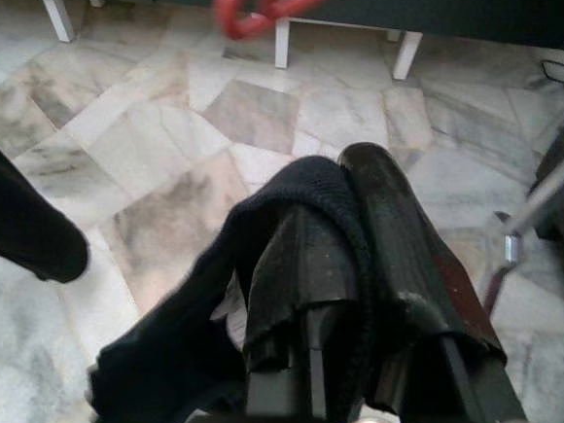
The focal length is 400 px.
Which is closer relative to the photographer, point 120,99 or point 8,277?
point 8,277

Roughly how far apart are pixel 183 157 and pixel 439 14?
75.2 centimetres

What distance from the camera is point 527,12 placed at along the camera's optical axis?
962mm

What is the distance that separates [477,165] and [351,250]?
113.0cm

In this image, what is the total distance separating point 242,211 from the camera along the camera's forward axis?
0.08 metres

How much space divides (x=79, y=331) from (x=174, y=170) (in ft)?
1.37

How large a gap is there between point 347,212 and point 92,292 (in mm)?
837

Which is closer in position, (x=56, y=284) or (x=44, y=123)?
(x=56, y=284)

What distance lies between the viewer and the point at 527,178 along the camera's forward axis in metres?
1.04

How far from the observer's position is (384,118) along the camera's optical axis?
1.15 meters

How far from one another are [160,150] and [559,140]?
3.080ft

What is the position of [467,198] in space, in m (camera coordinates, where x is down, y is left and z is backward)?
(-0.032, -0.466, -0.988)

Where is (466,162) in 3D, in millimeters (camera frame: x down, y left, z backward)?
(-132, -501, -1063)

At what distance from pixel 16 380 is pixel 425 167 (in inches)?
39.32

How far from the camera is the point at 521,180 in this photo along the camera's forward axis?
1.04m

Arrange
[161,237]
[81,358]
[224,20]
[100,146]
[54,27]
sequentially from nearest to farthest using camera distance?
[224,20] → [81,358] → [161,237] → [100,146] → [54,27]

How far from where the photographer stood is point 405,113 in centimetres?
116.4

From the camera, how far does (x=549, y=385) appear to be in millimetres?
746

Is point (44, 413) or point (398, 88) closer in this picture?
point (44, 413)

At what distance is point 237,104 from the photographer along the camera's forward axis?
1137 mm

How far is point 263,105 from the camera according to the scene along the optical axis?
114.2 cm

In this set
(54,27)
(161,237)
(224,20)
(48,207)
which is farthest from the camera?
(54,27)

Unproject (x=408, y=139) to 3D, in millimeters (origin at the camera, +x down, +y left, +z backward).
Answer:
(-202, -357, -1101)
